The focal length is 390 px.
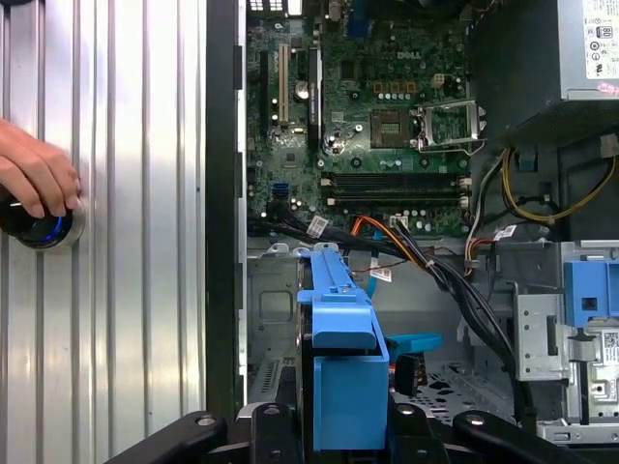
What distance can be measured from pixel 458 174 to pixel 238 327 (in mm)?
289

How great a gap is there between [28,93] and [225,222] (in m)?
0.357

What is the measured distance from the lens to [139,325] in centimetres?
42.8

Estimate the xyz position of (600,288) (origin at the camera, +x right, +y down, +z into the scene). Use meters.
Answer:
(0.202, 0.036, 0.262)

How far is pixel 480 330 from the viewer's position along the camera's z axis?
307 mm

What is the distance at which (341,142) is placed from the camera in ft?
1.376

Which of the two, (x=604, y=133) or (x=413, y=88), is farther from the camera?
(x=413, y=88)

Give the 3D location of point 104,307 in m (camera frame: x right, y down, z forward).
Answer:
(-0.227, 0.080, 0.427)

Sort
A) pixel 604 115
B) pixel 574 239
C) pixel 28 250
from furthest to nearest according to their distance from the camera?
1. pixel 28 250
2. pixel 574 239
3. pixel 604 115

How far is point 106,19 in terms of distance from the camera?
1.453 feet

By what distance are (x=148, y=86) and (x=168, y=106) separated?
0.034 metres

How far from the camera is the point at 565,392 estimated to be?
0.269 m

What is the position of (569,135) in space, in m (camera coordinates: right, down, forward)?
(0.251, -0.097, 0.364)

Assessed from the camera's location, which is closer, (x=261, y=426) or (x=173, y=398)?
(x=261, y=426)

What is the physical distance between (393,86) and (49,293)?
445 mm

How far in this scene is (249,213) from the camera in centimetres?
41.3

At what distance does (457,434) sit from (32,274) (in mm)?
476

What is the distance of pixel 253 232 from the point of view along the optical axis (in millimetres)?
407

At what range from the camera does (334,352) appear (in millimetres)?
107

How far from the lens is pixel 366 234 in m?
0.396

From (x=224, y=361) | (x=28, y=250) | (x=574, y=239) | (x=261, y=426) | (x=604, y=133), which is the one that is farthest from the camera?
(x=28, y=250)

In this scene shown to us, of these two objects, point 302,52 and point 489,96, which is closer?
point 489,96

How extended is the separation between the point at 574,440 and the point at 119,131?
507mm
